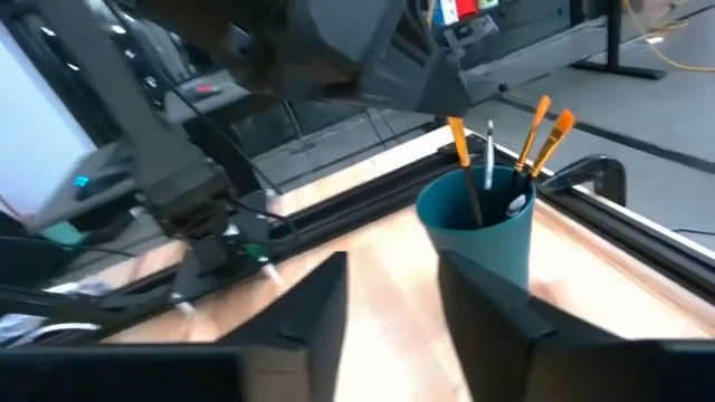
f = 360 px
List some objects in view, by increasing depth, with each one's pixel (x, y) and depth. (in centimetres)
1. orange paintbrush: [565, 122]; 21.1 cm
2. teal cup: [501, 247]; 23.4 cm
3. black metal clamp: [608, 175]; 36.1 cm
4. black metal clamp: [476, 144]; 49.9 cm

